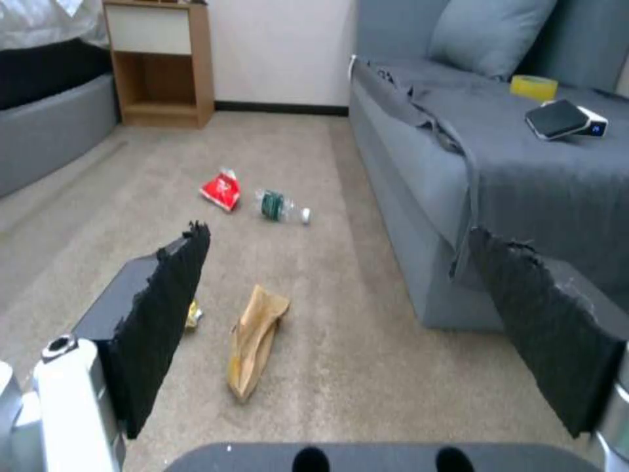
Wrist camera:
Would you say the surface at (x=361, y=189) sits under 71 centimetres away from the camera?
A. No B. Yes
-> A.
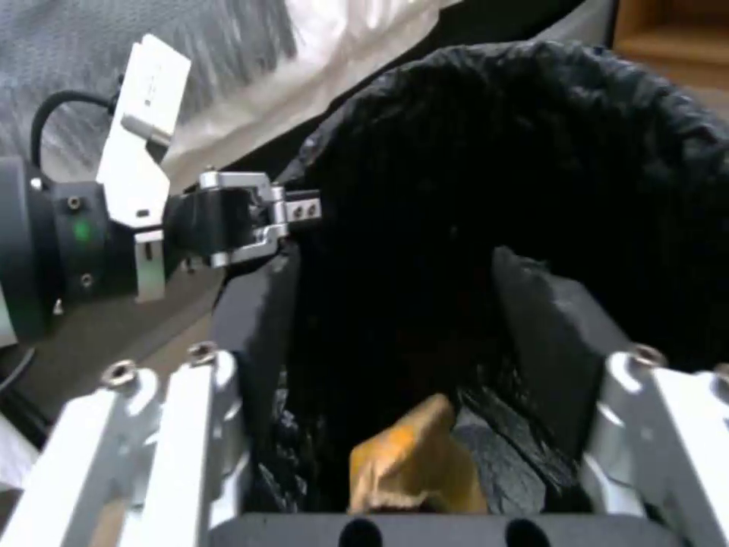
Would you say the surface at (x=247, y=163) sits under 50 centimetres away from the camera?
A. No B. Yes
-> A.
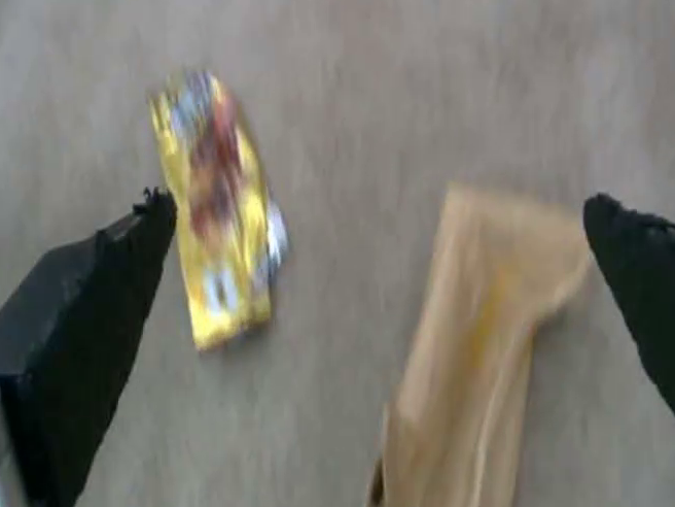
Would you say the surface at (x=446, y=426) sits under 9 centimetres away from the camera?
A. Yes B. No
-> B.
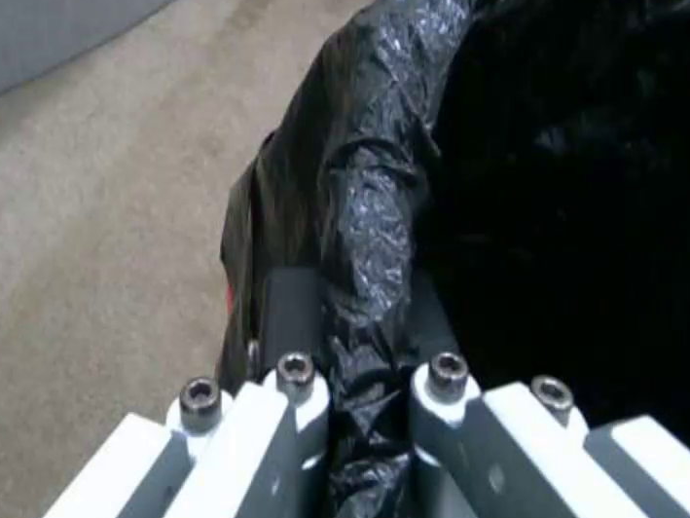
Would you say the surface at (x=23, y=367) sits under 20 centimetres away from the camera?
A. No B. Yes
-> A.
